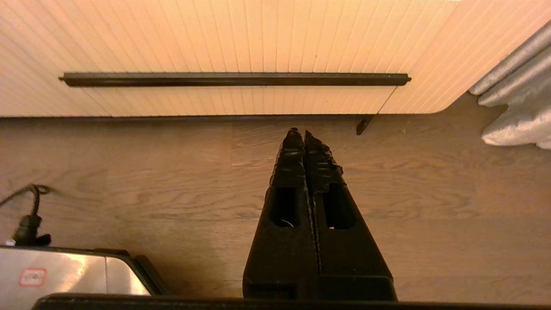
Q: depth from camera for the surface at (x=138, y=154)
Answer in a sentence.
A: I'd estimate 64.9 cm.
Q: Distance of the surface at (x=431, y=152) from the lens? Tell me briefly.
A: Close to 70.7 cm.
Q: Distance, the surface at (x=32, y=49) to the surface at (x=431, y=152)? Answer in a sentence.
A: I get 81.0 cm.
Q: Guess how far the surface at (x=184, y=174) is from the lens. Answer in a sentence.
A: I'd estimate 64.6 cm.
Q: In this photo, does the surface at (x=109, y=186) lie less than 83 cm from the point the shot was taken from?
A: Yes
Q: Distance from the surface at (x=498, y=208) to the surface at (x=168, y=156)? Answer in a sentence.
A: They're about 79.2 cm apart.
